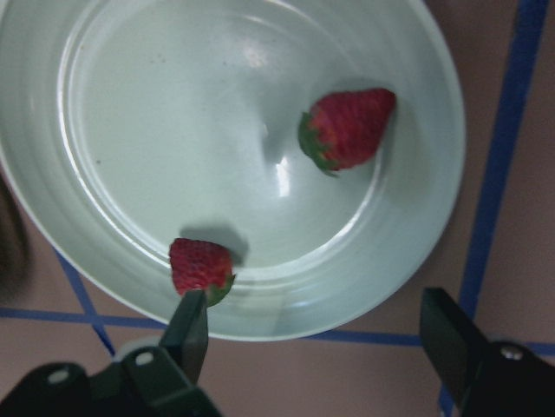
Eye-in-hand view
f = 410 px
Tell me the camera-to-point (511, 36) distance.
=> 14.3 cm
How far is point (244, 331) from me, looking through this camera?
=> 21.5 cm
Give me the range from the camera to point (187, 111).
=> 17.5 cm
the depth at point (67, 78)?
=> 17.2 cm
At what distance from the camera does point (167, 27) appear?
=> 15.6 cm
